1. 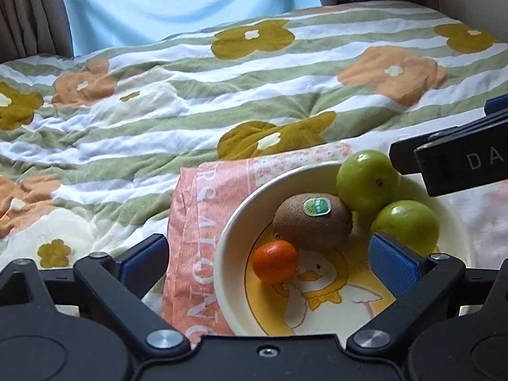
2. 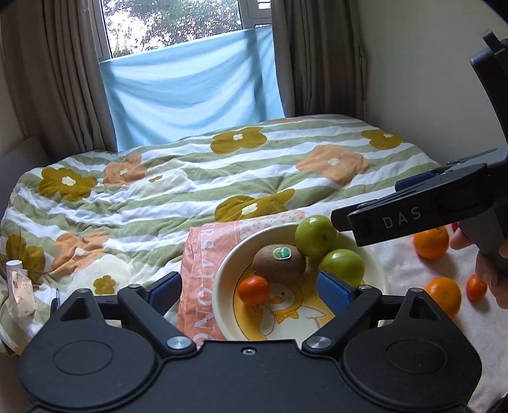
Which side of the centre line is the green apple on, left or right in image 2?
right
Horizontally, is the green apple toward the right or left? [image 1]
right
